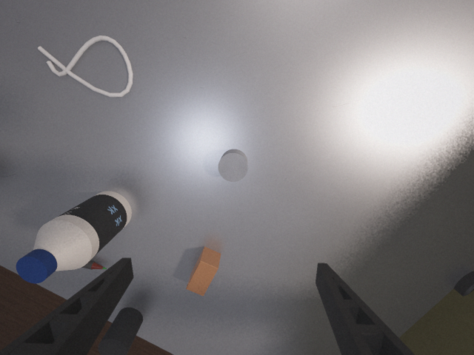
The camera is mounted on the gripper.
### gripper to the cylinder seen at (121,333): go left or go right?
That's left.

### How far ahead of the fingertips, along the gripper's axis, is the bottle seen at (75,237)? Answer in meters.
Approx. 0.12 m.

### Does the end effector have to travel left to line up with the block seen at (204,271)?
yep

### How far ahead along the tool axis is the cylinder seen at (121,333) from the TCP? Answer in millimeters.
177 mm along the approach axis.

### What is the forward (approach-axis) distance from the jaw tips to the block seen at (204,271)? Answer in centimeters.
Around 19 cm forward.

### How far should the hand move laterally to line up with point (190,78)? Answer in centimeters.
Something like 6 cm to the left.

